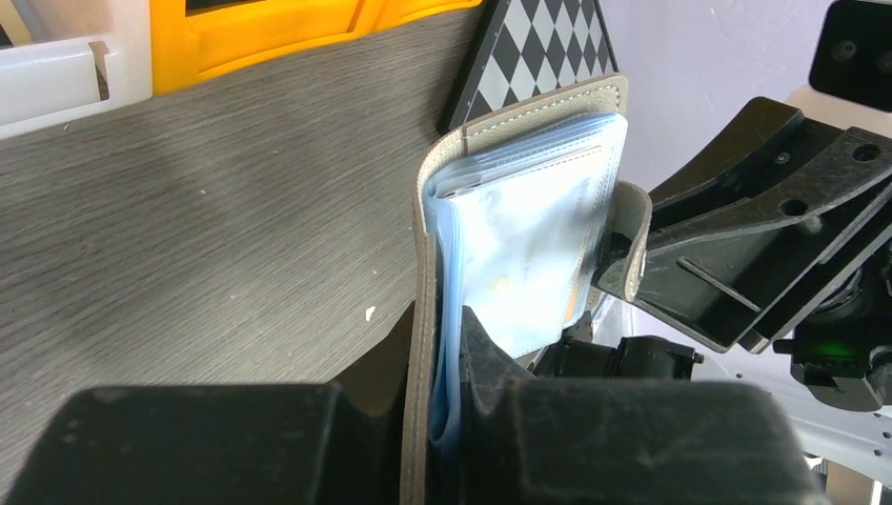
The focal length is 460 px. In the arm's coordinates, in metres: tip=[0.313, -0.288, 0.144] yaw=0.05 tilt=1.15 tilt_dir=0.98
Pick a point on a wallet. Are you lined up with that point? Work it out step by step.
Wallet: at (595, 97)
Spot straight below the gripper: (233, 282)
Gap right in the image ≈ 0.022 m
Gap up in the image ≈ 0.067 m
Image right, in the arm's axes = (cos(yaw), sin(yaw)) = (cos(0.05), sin(0.05)) = (0.999, 0.050)
Image up, in the arm's axes = (-sin(yaw), cos(yaw)) = (-0.050, 0.999)
Move = gap right × image right + gap up × image up = 0.022 × (0.999, 0.050) + 0.067 × (-0.050, 0.999) = (0.019, 0.068) m
New position = tip + move = (0.313, -0.288) + (0.019, 0.068) = (0.332, -0.220) m
Length of the move = √(0.019² + 0.068²) = 0.071 m
Lined up (within 0.02 m)? 0.071 ≥ 0.02, so no
